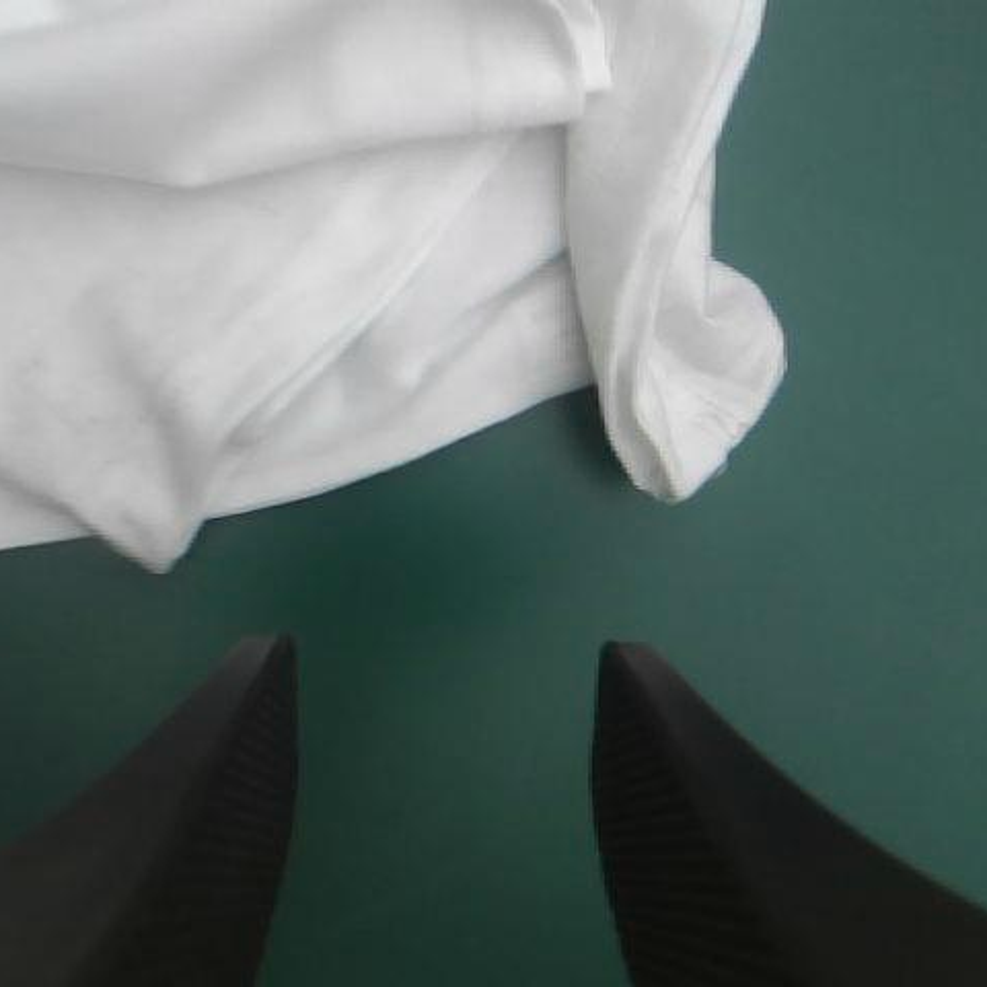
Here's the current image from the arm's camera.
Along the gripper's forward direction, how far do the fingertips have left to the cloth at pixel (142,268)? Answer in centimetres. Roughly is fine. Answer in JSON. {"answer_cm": 11}
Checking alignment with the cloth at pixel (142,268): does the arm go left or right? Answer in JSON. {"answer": "left"}
